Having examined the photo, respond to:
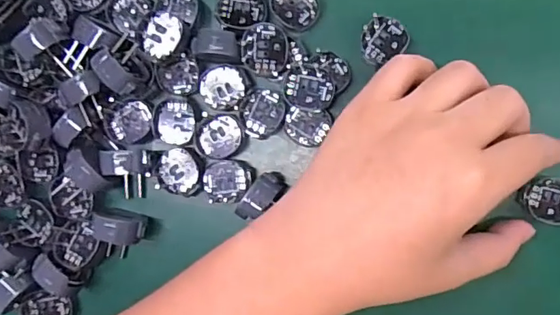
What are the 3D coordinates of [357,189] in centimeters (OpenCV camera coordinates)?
(3.5, 1.4, 22.9)

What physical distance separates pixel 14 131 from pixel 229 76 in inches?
4.91

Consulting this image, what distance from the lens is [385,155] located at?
9.00 inches

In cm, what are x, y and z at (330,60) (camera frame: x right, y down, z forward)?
(2.9, -5.5, 28.8)

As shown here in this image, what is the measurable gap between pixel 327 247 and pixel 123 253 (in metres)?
0.148

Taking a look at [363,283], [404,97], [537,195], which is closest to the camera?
[363,283]

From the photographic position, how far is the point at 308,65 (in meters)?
0.285

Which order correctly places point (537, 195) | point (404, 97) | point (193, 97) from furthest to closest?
point (193, 97) → point (537, 195) → point (404, 97)

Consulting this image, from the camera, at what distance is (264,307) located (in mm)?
227

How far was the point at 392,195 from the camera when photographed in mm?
219

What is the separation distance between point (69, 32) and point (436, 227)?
0.746 feet

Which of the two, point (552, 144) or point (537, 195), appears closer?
point (552, 144)

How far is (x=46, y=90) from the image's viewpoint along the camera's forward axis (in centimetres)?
31.8

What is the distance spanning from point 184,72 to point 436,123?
15.1 centimetres

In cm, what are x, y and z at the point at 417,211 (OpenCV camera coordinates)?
(5.9, 2.3, 21.4)

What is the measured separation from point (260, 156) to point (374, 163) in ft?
0.307

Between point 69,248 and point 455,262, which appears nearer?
point 455,262

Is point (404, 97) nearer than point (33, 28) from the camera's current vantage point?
Yes

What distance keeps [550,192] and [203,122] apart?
0.201 metres

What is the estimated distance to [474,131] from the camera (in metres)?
0.225

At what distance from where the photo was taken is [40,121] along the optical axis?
0.296 metres

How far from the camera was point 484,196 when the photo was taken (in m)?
0.213

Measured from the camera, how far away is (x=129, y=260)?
325 millimetres
